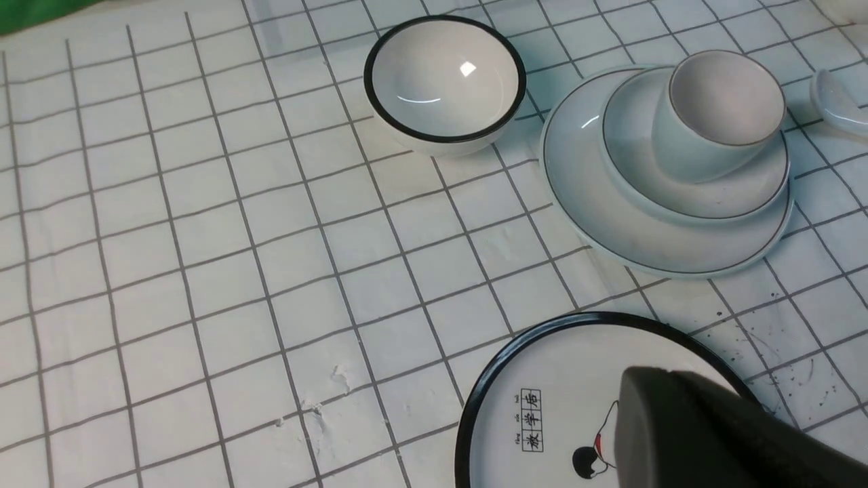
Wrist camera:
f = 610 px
- Of the spoon near (x=833, y=102) and the cup near (x=721, y=109), which has the smaller depth?
- the cup
- Width across the cup near (x=721, y=109), please. (in mm) Roughly is fine.
- 68 mm
